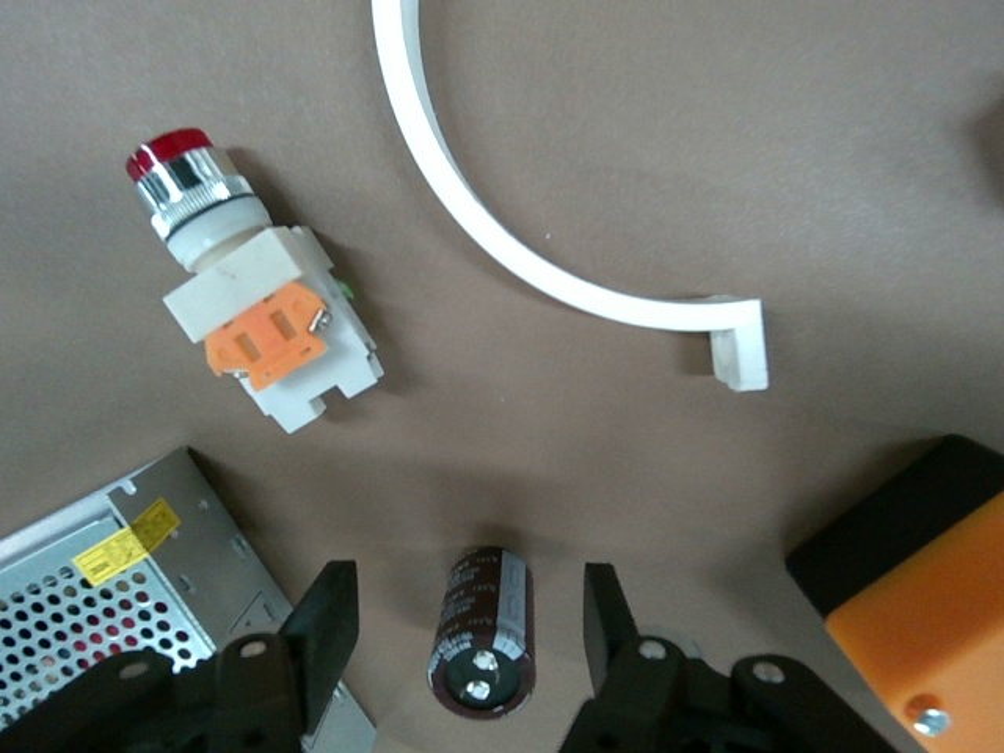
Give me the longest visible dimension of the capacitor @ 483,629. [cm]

5.2 centimeters

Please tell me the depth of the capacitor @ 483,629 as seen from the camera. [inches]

6.5 inches

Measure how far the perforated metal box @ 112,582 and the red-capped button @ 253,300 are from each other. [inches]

3.6 inches

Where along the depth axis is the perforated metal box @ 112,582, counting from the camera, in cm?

16.9 centimeters

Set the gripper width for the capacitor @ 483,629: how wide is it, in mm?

28 millimeters

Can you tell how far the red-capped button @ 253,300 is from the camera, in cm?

15.7 centimeters

